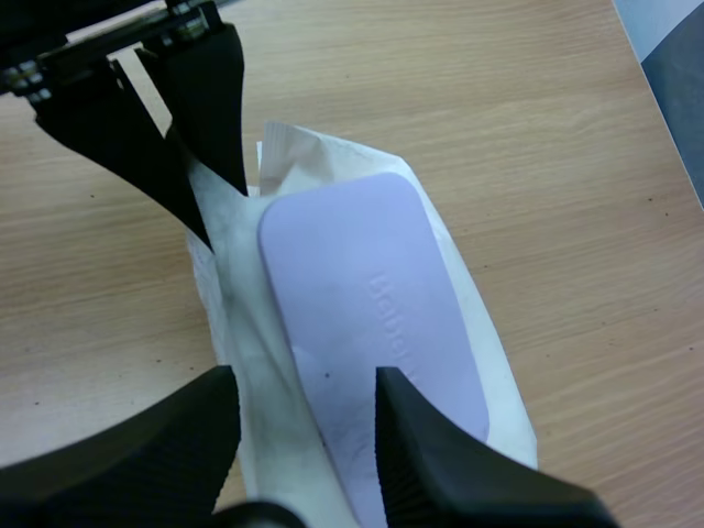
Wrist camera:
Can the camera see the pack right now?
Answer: yes
